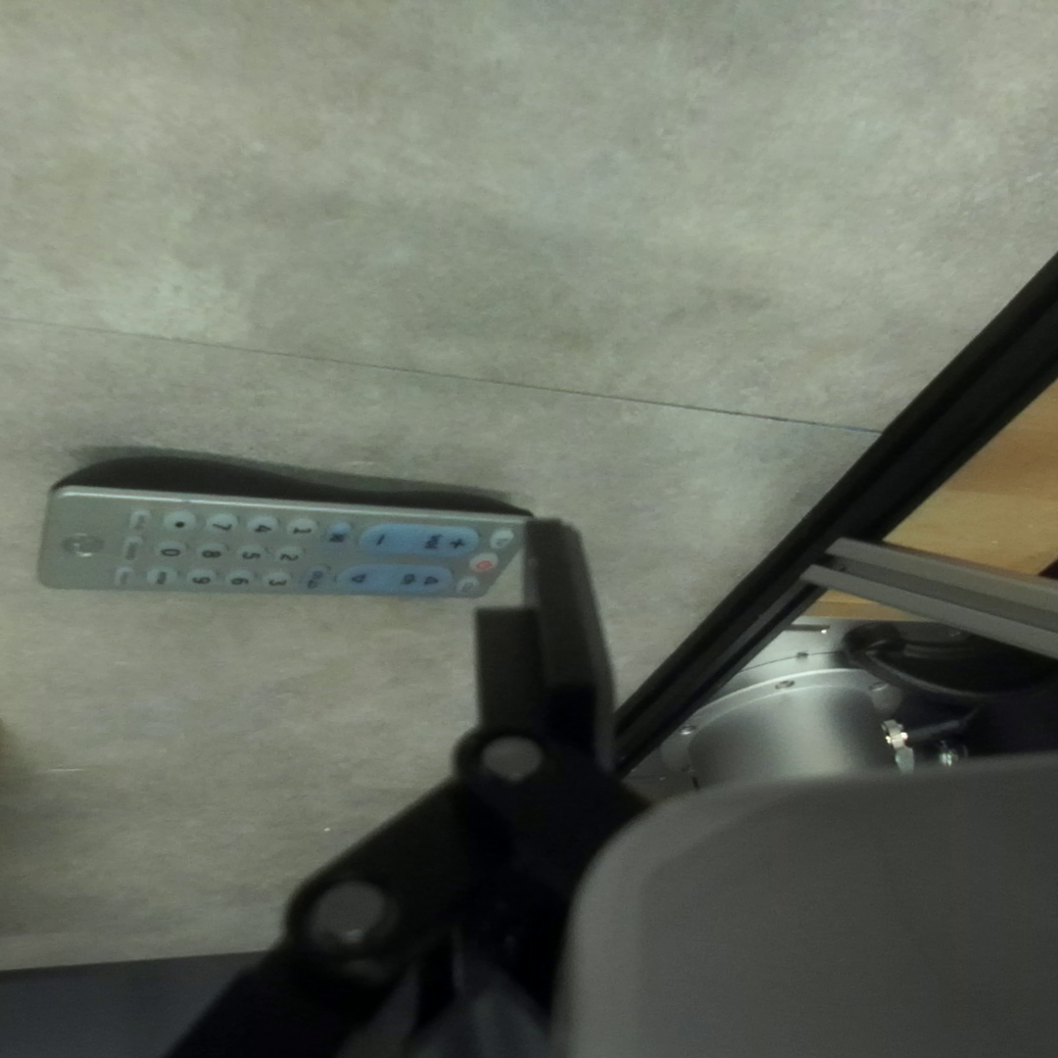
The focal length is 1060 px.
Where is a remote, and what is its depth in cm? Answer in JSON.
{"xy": [165, 523], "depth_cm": 30.3}
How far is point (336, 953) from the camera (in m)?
0.095
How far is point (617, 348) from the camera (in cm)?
31.2
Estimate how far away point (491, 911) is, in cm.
10.5
